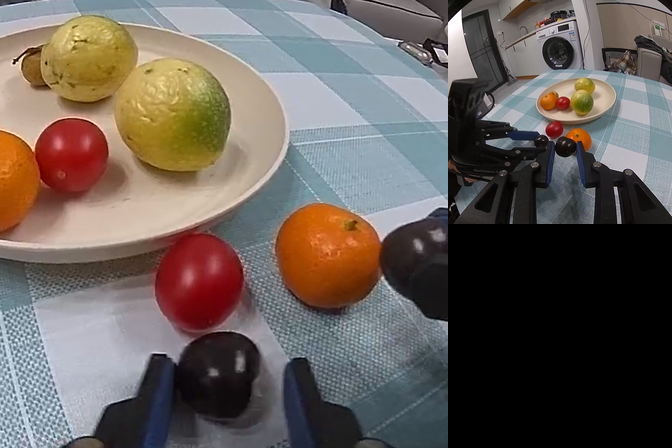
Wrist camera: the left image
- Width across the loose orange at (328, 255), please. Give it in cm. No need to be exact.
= 4
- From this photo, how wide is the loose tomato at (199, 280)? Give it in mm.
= 30
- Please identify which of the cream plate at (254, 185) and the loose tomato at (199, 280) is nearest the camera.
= loose tomato
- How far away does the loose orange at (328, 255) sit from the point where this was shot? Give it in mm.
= 140
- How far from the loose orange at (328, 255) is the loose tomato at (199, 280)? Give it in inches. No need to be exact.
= 2
